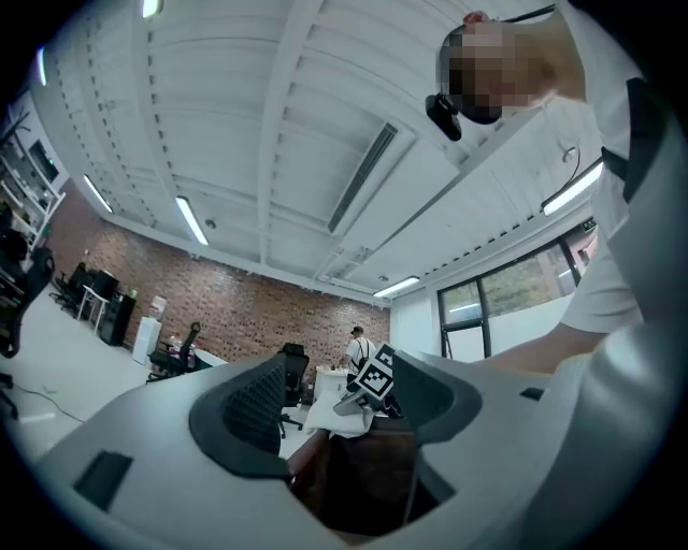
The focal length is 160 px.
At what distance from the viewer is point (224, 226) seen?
2608 mm

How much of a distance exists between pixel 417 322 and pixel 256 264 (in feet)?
12.887

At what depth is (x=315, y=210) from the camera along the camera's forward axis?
2.175m

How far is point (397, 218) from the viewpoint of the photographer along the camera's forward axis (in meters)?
1.693

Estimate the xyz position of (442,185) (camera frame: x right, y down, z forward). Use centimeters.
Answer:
(91.0, -79.9, 123.2)

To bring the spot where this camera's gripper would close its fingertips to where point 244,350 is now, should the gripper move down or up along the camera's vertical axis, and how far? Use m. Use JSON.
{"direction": "down", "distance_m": 1.484}

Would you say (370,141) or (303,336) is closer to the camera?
(370,141)

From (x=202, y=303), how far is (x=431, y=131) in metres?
4.414

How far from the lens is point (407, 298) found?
3975 millimetres

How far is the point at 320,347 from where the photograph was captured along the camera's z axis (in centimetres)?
338.1

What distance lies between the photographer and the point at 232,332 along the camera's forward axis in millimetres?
2759

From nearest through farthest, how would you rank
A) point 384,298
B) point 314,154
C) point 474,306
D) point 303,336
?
point 314,154
point 474,306
point 303,336
point 384,298

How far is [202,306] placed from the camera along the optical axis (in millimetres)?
2649

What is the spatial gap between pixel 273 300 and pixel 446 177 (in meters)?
3.543

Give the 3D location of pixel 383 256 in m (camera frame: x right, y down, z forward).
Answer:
(0.770, -0.315, 2.974)

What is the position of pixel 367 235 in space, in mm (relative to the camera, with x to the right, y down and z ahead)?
(316, -473, 2012)

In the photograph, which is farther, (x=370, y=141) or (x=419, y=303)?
(x=419, y=303)

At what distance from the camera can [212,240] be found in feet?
9.866

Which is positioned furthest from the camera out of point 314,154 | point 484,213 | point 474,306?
point 474,306

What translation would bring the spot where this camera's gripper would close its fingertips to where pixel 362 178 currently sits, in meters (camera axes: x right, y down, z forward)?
(0.180, -0.911, 1.237)

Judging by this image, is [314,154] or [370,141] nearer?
[370,141]

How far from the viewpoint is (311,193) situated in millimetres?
1926

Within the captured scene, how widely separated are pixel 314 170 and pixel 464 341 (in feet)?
12.385

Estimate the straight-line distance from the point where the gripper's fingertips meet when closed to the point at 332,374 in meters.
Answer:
3.432

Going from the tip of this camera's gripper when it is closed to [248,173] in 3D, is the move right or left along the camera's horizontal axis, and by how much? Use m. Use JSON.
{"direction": "left", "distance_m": 1.175}

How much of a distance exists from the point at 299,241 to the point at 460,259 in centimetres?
303.8

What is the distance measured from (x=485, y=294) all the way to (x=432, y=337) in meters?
1.357
